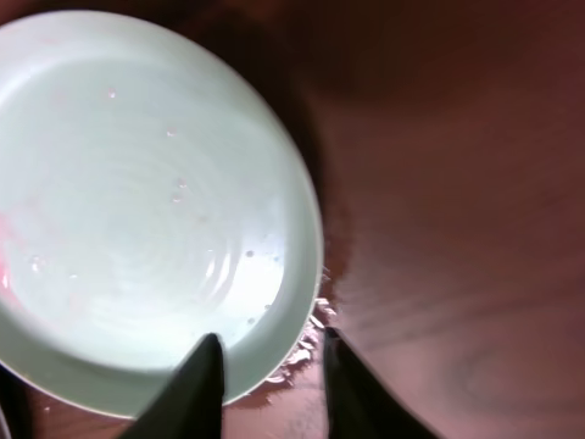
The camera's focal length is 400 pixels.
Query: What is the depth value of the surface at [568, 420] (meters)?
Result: Roughly 0.199 meters.
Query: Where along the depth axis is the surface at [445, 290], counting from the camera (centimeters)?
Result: Roughly 18.6 centimeters.
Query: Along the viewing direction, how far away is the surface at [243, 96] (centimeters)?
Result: Roughly 15.7 centimeters.
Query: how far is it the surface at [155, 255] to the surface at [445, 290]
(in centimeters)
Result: Roughly 13.6 centimeters.
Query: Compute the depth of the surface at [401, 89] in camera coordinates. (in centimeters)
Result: Roughly 16.5 centimeters.
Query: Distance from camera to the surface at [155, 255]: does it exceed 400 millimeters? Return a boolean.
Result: False
